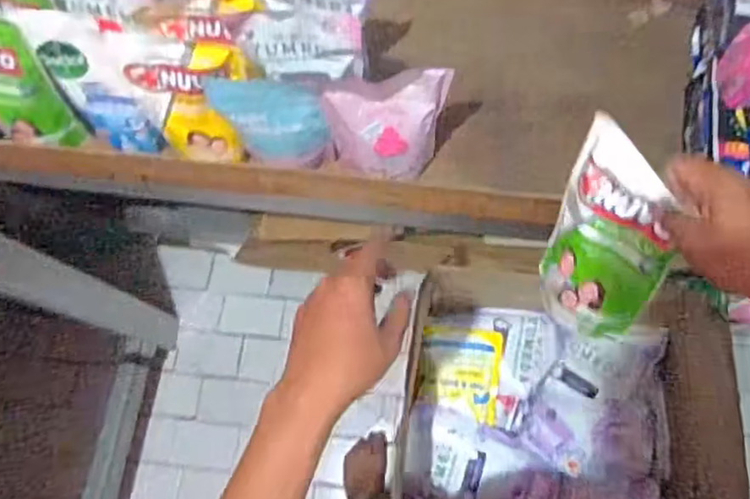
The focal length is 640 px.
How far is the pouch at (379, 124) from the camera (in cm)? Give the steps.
Edge pixels: (321, 98), (447, 98)
True size ≈ 13.3 cm
Size in pixels = 447 - 321 = 126 px
Distance = focal length * true size / size in pixels = 640 * 13.3 / 126 = 67.6 cm
